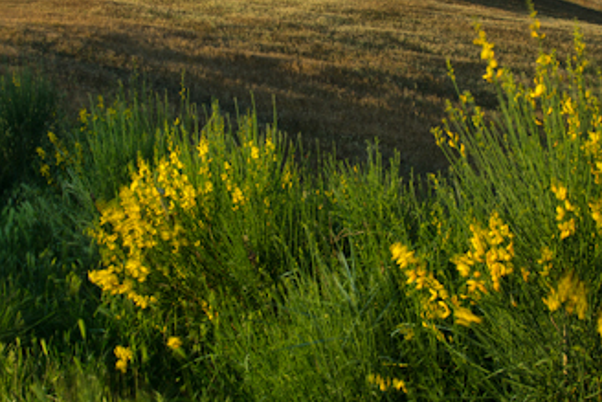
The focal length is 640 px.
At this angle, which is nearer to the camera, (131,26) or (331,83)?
(331,83)

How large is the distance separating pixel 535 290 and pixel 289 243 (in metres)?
1.66

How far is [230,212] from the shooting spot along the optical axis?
3.80m

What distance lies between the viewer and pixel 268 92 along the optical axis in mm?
11552

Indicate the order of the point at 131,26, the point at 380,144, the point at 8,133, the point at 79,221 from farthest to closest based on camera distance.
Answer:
1. the point at 131,26
2. the point at 380,144
3. the point at 8,133
4. the point at 79,221

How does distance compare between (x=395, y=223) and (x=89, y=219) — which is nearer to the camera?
(x=395, y=223)

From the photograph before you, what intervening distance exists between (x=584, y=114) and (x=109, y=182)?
3493 mm

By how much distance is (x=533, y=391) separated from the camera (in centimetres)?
261

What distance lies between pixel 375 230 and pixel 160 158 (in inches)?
69.7

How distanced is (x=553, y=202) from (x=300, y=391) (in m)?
1.34

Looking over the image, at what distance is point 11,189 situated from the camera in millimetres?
6321

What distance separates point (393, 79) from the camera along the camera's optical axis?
553 inches

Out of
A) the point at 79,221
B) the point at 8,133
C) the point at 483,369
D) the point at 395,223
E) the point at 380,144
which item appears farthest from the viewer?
the point at 380,144

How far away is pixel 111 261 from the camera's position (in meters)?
4.05

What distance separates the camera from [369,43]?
17.8 metres

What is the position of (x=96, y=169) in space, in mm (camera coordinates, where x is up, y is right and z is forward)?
(252, -1614, 5062)

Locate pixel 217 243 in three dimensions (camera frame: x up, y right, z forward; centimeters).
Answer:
(-25, -50, 387)

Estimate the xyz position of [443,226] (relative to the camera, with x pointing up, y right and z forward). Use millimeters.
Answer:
(-127, 730, 3328)

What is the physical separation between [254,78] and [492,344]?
1054 cm

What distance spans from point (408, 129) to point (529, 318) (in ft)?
26.3

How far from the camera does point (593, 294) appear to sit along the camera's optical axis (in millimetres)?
2506

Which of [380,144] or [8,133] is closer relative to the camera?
[8,133]

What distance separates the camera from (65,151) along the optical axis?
5.94 m
